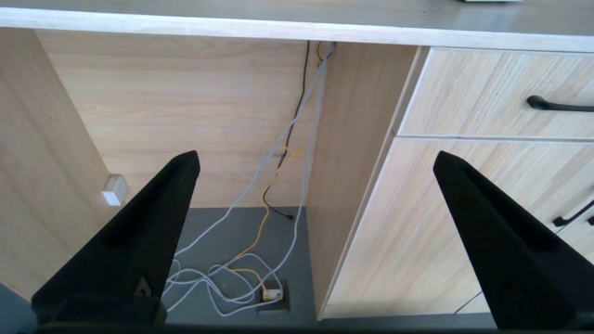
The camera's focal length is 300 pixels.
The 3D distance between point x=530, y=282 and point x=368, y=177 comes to forty-four centimetres.
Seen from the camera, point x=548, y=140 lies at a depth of forty-five centimetres.
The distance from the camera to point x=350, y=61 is sixty-two centimetres.
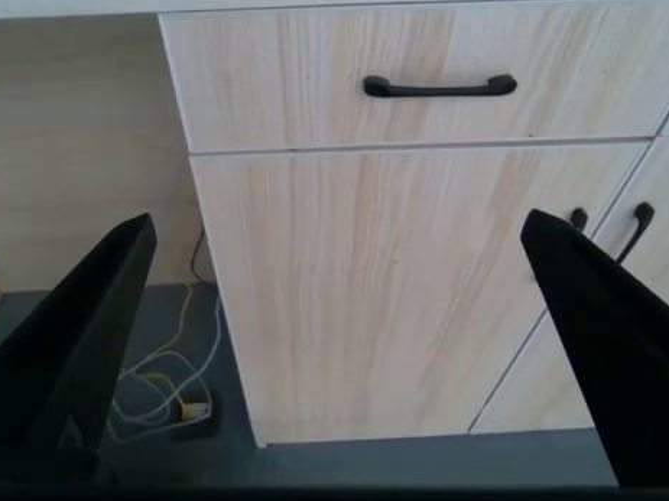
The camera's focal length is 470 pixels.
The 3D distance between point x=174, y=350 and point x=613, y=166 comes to one hundred centimetres.
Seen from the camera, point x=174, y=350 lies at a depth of one hundred seventeen centimetres.
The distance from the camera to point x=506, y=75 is forty-four centimetres.
